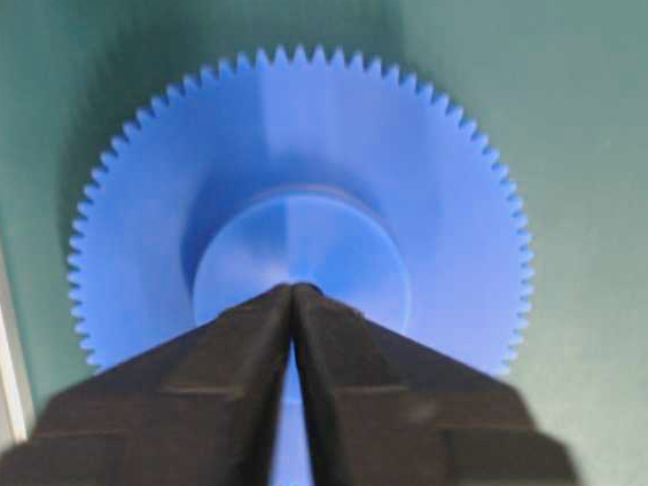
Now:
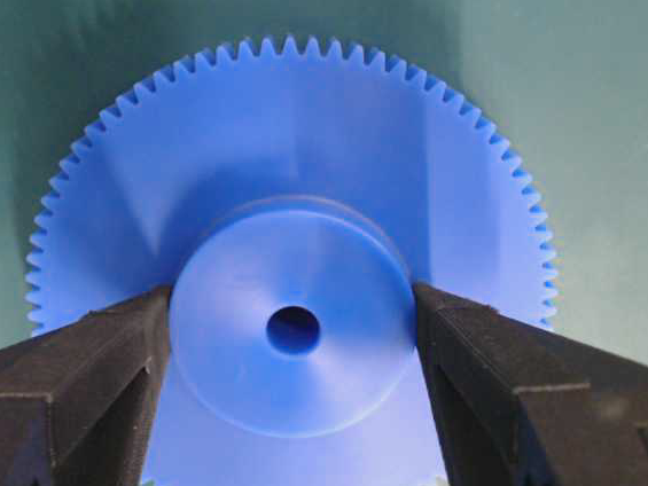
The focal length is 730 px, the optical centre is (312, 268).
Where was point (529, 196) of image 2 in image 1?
[506, 186]
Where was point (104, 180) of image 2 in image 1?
[140, 165]
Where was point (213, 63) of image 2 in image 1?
[234, 71]
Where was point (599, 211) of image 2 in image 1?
[569, 202]
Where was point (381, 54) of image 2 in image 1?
[377, 62]
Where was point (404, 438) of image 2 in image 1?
hidden
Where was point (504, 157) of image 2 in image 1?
[484, 152]
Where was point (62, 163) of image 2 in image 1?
[103, 150]
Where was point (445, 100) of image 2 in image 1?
[433, 102]
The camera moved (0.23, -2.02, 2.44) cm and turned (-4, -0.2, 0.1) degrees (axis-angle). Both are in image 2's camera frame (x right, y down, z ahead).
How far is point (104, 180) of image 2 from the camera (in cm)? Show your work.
Match in image 1: (140, 165)
Lens distortion: small
Without the rotation = (140, 165) rotated by (4, 0.2, -0.1) degrees = (140, 113)
Parallax in y = 113 - 180 = -67 px
Pixels from centre = 113 - 268 = -155 px
Depth = (focal length × move down - pixels from centre × move ahead) / parallax = (730 × (-2.02) - (-155) × 2.44) / (-67) = (-1474.6 - (-378.2)) / (-67) = -1096.4 / (-67) = 16.4 cm
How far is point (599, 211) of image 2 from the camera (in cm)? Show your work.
Match in image 1: (569, 202)
Lens distortion: small
Without the rotation = (569, 202) rotated by (4, 0.2, -0.1) degrees = (574, 150)
Parallax in y = 150 - 211 = -61 px
Pixels from centre = 150 - 268 = -118 px
Depth = (focal length × move down - pixels from centre × move ahead) / parallax = (730 × (-2.02) - (-118) × 2.44) / (-61) = (-1474.6 - (-287.92)) / (-61) = -1186.68 / (-61) = 19.5 cm
